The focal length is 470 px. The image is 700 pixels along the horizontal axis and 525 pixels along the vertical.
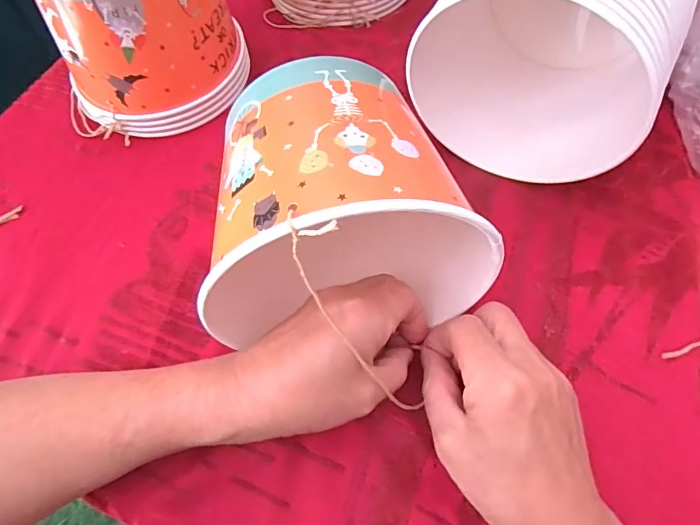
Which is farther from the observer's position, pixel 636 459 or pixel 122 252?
pixel 122 252

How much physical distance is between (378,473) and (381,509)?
18 mm

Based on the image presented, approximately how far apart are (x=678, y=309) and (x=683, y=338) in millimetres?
21

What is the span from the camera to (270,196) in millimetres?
216

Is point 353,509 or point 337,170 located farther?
point 353,509

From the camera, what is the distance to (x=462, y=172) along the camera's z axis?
38.7 centimetres

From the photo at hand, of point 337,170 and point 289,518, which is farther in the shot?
point 289,518

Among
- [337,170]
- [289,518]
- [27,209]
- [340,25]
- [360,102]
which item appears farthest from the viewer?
[340,25]

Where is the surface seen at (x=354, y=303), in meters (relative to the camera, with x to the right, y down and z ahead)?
(0.002, 0.021, 0.260)

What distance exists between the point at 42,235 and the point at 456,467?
1.145 ft

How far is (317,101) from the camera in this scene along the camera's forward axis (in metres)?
0.249

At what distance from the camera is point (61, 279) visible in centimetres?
35.6

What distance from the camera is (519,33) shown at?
1.337 feet

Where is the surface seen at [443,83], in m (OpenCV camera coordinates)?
(0.084, -0.164, 0.412)

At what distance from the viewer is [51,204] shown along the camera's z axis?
1.254 ft

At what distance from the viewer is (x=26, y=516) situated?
0.260 meters

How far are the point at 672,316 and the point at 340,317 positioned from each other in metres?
0.245

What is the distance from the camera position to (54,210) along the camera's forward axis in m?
0.379

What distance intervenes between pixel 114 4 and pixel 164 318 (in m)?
0.227

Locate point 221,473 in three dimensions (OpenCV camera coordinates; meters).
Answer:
(-0.079, 0.126, 0.299)

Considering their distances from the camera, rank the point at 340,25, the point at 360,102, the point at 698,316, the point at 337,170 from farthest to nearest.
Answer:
1. the point at 340,25
2. the point at 698,316
3. the point at 360,102
4. the point at 337,170

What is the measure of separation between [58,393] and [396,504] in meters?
0.204

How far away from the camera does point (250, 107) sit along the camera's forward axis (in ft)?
0.877
